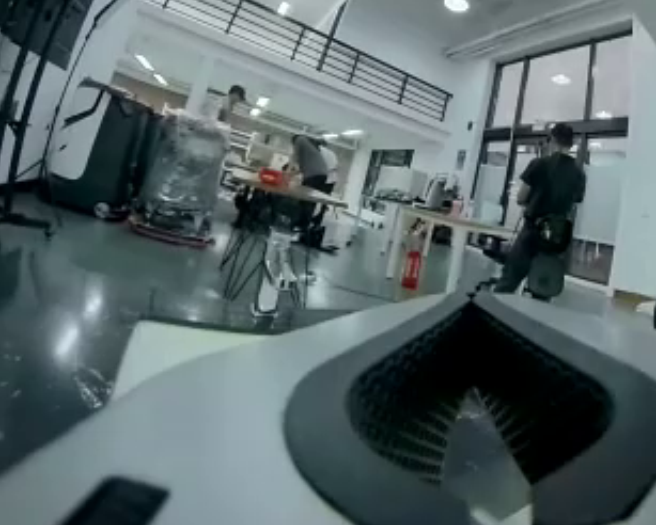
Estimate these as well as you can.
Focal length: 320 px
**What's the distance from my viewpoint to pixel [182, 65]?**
Approx. 600.1 cm

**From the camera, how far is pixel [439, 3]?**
Approx. 541.2 cm

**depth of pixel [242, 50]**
Approx. 522.3 cm

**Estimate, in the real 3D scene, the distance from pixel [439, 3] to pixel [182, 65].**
Approx. 576.8 cm

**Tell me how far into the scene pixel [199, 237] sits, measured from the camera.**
Approx. 304.9 cm

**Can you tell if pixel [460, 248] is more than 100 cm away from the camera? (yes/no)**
Yes

